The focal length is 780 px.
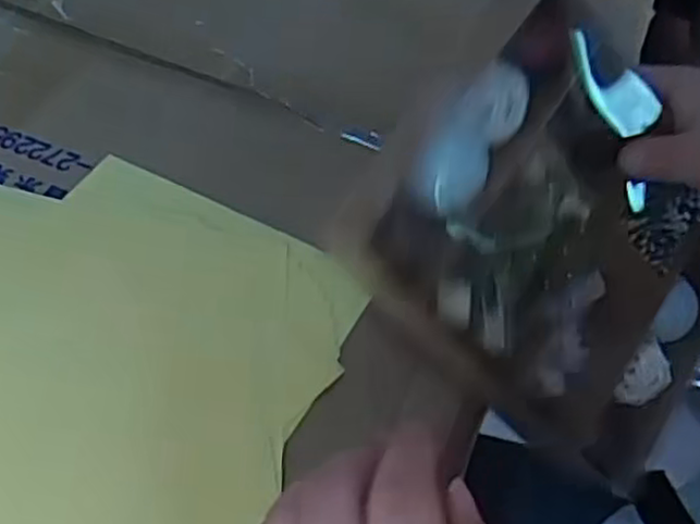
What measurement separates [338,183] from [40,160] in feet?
0.612

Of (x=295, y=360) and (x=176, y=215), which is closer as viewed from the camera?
(x=295, y=360)

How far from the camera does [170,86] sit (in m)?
0.508

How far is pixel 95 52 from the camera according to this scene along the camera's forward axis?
0.522 m

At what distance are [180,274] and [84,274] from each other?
0.054 metres

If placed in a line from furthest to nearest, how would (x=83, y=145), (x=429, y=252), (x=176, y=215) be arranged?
(x=83, y=145), (x=176, y=215), (x=429, y=252)

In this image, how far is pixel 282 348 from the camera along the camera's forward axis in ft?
1.314

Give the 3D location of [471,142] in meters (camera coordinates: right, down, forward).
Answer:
(0.053, -0.053, 0.345)

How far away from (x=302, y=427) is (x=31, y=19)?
14.48 inches

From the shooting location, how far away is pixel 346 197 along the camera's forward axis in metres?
0.507

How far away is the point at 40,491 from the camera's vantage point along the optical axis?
0.355 meters

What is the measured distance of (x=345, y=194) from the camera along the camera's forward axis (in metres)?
0.506

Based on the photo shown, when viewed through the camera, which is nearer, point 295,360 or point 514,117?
point 514,117

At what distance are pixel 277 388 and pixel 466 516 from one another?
0.552 feet

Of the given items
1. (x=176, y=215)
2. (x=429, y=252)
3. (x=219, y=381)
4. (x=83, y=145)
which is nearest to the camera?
(x=429, y=252)

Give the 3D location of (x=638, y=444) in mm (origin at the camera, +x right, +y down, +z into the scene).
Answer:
(147, 93, 411)

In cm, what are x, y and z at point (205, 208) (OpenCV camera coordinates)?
(-8.4, -3.1, 44.6)

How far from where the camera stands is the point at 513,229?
359 mm

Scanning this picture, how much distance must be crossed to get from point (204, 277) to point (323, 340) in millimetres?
77

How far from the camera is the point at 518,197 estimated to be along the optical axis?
360mm

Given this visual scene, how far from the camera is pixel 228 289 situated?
0.420 meters

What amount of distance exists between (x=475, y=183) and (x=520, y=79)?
51 millimetres
